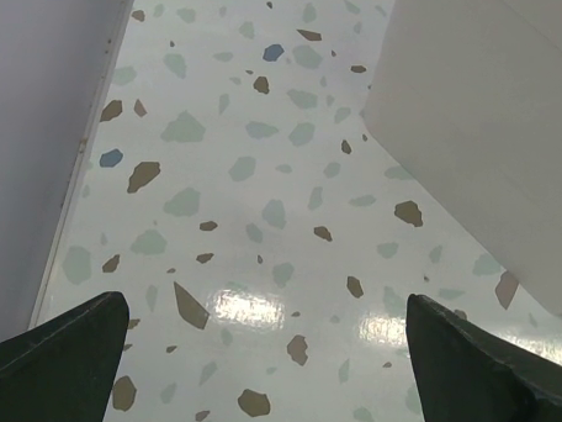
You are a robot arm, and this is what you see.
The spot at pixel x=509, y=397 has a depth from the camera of 7.9 centimeters.
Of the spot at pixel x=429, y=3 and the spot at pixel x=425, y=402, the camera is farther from the spot at pixel x=429, y=3.
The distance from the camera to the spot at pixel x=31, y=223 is 33.4 centimeters.
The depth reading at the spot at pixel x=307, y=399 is 27.1 centimeters.
